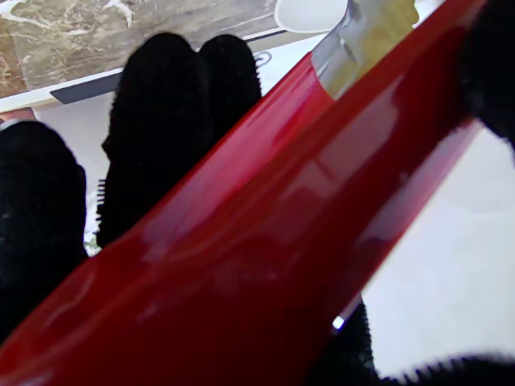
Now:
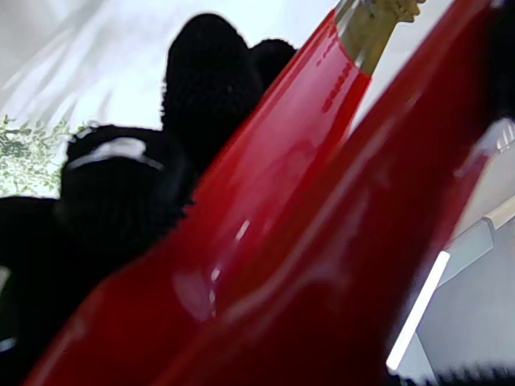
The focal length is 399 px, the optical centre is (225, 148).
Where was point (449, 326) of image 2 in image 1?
out of view
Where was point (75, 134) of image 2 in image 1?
hidden
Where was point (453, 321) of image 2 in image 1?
out of view
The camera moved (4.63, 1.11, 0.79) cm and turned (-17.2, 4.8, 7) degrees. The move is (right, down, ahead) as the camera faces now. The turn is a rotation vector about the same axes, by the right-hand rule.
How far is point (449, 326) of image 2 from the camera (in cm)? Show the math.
In image 1: out of view, so can't triangulate
Depth: about 65.8 cm
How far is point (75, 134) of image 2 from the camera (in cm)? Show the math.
In image 1: hidden, so can't triangulate
Depth: about 50.0 cm
